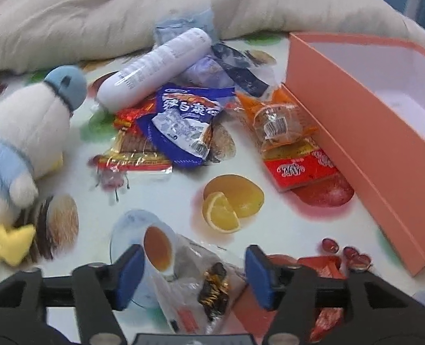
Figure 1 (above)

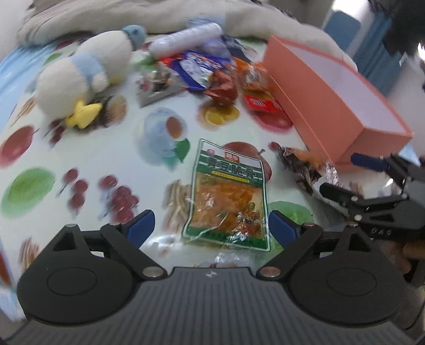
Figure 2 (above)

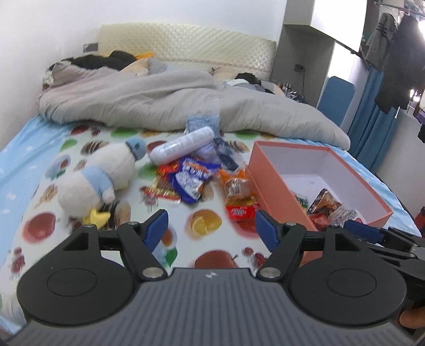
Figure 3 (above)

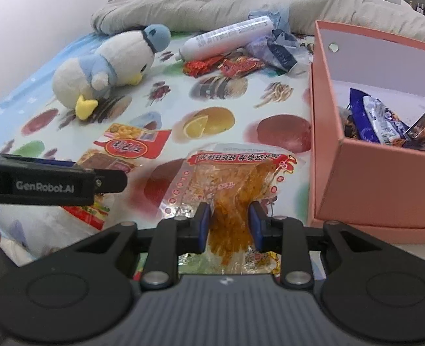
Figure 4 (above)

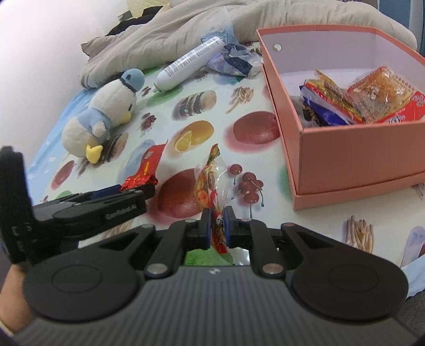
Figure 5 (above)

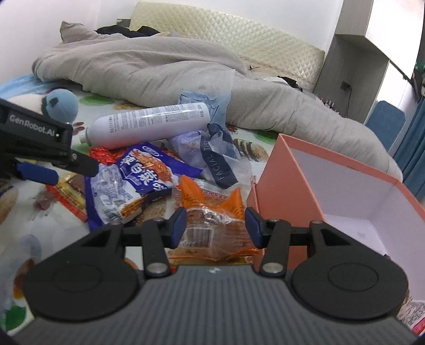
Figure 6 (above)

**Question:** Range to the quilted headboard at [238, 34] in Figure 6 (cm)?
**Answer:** 141.8

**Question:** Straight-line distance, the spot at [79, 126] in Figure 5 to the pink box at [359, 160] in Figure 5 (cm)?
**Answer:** 47.8

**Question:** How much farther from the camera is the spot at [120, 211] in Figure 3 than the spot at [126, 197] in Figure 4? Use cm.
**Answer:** 14.2

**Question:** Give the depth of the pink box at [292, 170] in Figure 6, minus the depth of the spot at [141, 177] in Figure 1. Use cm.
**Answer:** -16.4

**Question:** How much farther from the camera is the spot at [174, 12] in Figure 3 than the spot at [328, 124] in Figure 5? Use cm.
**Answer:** 125.3

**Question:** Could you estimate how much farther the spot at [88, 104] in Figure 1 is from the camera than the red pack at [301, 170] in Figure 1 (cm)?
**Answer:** 10.5

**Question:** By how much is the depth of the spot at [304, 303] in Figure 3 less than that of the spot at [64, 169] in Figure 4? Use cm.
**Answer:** 7.2

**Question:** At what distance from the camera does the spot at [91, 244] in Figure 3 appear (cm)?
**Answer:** 7.0

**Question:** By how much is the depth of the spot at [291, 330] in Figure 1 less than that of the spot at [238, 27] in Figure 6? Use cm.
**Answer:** 132.2

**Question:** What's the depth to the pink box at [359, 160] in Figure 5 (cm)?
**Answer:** 13.7

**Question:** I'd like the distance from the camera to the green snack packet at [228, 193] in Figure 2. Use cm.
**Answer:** 24.4

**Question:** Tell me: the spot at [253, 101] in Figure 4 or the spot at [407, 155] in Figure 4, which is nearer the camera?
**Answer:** spot at [407, 155] in Figure 4

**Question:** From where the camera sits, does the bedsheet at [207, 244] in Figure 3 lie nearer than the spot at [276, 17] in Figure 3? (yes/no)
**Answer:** Yes

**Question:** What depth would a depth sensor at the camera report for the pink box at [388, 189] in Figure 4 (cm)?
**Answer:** 13.8

